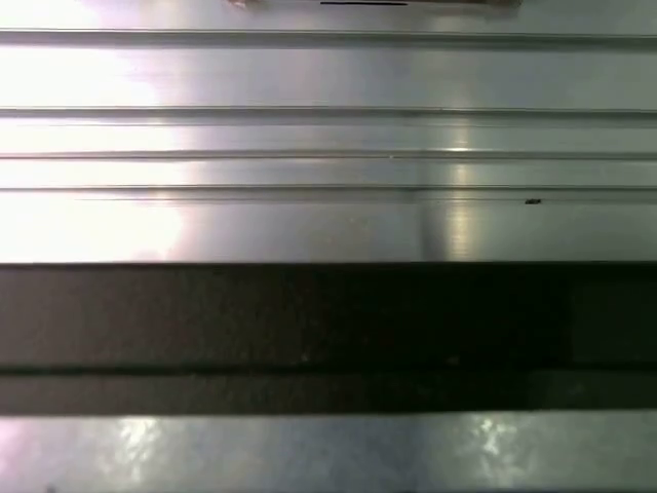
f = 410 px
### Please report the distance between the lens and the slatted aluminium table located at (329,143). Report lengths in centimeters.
It's about 20.5 cm away.

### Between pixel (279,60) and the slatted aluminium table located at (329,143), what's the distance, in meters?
approx 0.049 m

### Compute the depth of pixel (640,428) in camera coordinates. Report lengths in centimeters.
18.6 cm or so.

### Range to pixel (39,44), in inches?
Looks like 8.0 in.

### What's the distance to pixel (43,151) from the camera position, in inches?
I'd estimate 8.0 in.

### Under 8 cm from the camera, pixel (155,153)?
Nope

